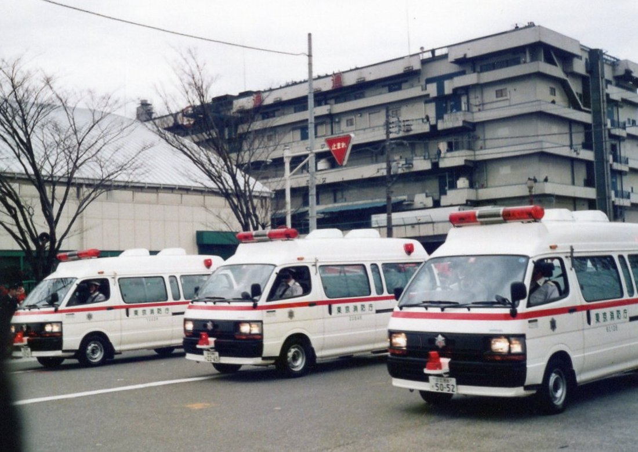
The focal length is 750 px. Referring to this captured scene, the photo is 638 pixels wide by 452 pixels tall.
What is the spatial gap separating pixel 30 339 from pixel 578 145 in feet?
155

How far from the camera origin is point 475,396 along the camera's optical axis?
10469 millimetres

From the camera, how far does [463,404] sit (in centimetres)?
984

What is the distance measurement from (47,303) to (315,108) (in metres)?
48.4

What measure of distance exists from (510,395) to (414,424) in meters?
1.13

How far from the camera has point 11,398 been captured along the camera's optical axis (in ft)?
8.75

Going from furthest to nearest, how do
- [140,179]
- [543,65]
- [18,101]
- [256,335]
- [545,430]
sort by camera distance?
[543,65]
[140,179]
[18,101]
[256,335]
[545,430]

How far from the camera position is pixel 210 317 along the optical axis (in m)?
13.0

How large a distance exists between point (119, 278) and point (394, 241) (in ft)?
20.8

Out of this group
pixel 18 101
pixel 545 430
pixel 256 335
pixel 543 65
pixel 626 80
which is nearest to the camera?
pixel 545 430

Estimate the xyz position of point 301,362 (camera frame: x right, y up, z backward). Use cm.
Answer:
(-31, -242, -1324)

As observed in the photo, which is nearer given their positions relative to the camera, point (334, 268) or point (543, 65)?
point (334, 268)

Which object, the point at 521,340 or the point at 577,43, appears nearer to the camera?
the point at 521,340

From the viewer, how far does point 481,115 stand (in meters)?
54.0

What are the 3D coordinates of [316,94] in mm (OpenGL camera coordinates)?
(-220, 11096, -63125)

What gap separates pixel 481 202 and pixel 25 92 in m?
38.2

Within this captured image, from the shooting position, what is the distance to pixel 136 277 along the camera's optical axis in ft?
56.7

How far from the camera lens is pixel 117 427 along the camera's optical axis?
8.99 m

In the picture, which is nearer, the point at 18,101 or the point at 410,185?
the point at 18,101

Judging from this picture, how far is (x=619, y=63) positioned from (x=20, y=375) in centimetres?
6358

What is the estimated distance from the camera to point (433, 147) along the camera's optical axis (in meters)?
56.6

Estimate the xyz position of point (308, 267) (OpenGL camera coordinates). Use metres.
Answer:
(-0.18, -0.75, -13.59)

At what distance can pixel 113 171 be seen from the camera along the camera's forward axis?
28.9m
